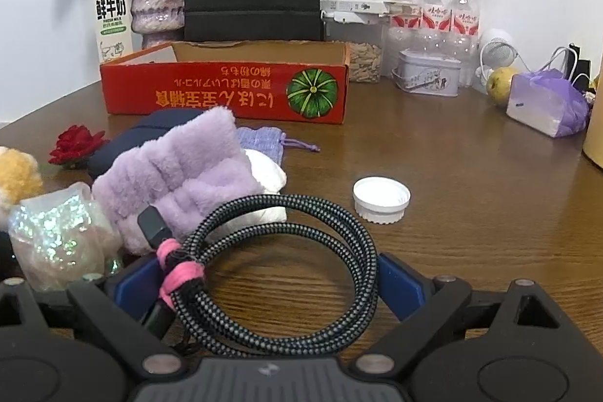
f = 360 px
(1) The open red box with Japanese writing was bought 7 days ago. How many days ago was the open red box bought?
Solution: 7 days ago
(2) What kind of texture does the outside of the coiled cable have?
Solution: Braided
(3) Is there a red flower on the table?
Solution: Yes, there is.
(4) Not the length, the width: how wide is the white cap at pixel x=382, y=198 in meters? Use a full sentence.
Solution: The real-world width of the white cap at pixel x=382, y=198 is close to 0.042 m.
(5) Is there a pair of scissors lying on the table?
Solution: No, there isn't.
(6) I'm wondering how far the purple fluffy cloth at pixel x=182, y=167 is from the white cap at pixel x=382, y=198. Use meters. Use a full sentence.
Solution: The vector from the white cap at pixel x=382, y=198 to the purple fluffy cloth at pixel x=182, y=167 has a length of 0.144 m.
